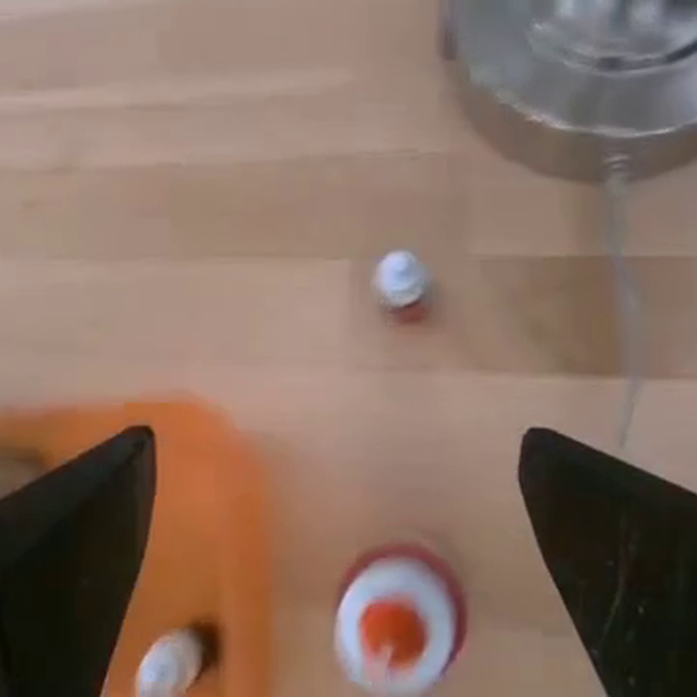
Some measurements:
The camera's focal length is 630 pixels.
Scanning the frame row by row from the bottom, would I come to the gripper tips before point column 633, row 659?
No.
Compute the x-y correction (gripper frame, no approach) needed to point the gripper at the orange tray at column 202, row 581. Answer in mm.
Shift 48 mm left and 123 mm down.
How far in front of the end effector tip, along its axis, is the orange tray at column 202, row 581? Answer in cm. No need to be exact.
11 cm or so.
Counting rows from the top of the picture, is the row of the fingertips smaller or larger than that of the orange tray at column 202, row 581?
The row number is smaller for the fingertips.
